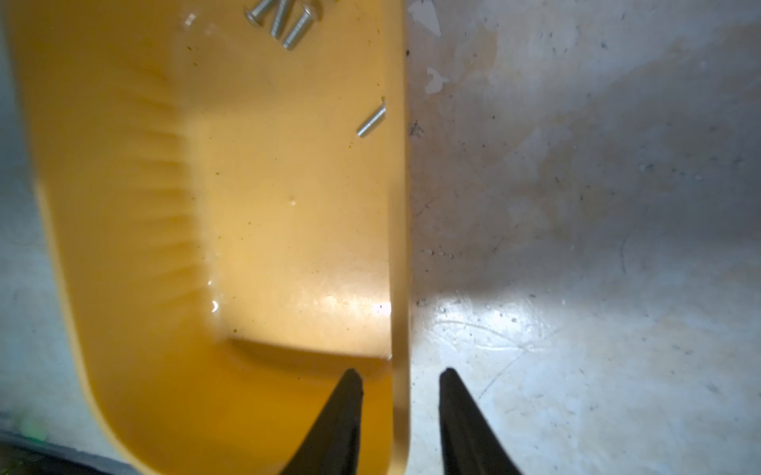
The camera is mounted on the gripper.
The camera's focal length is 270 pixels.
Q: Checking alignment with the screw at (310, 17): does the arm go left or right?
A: Going by the photo, left.
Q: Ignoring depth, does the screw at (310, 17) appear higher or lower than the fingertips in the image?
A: In the image, the screw at (310, 17) appears higher than the fingertips.
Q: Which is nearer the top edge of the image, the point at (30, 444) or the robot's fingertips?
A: The robot's fingertips are closer to the top edge than the point at (30, 444).
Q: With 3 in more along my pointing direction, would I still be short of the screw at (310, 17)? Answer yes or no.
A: yes
